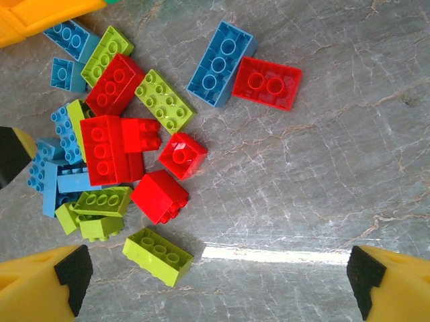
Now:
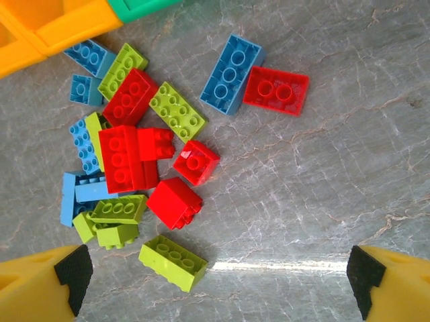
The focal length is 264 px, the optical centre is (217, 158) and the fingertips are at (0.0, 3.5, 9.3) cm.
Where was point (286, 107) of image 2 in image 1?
[277, 101]
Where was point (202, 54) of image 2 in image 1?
[191, 40]
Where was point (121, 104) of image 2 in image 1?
[105, 92]
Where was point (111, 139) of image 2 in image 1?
[94, 129]
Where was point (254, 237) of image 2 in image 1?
[241, 233]
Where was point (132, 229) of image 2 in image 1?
[116, 221]
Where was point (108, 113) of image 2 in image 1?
[91, 100]
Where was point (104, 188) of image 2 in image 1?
[87, 180]
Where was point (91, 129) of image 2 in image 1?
[73, 118]
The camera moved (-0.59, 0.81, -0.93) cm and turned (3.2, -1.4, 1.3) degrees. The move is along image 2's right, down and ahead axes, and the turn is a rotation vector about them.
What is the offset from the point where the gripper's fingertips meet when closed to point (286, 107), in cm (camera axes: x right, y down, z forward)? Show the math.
In image 1: (277, 101)
Lens distortion: small
Corrected for the turn = (277, 101) rotated by (-3.2, 1.4, -1.3) degrees = (282, 115)
Disparity in y = 115 − 107 = 8 px, too small to triangulate
Estimated depth ≈ 22.1 cm
Right of the camera = (x − centre x) × depth ÷ focal length = (286 − 217) × 22.1 ÷ 264 = 5.8 cm
Down from the camera = (y − centre y) × depth ÷ focal length = (107 − 158) × 22.1 ÷ 264 = -4.3 cm
Offset = (right, down, depth) − fingertips = (5.8, -4.3, 22.1) − (0.0, 3.5, 9.3) = (5.8, -7.8, 12.8) cm
Between the fingers? no
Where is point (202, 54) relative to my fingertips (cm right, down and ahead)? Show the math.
In image 1: (191, 40)
Lens distortion: small
Corrected for the turn = (191, 40) rotated by (-3.2, 1.4, -1.3) degrees = (196, 58)
Disparity in x = 196 − 202 = -6 px, too small to triangulate
Estimated depth ≈ 26.4 cm
Right of the camera ≈ -1.5 cm
Down from the camera ≈ -10.6 cm
Offset = (right, down, depth) − fingertips = (-1.5, -10.6, 26.4) − (0.0, 3.5, 9.3) = (-1.5, -14.1, 17.1) cm
Between the fingers? no
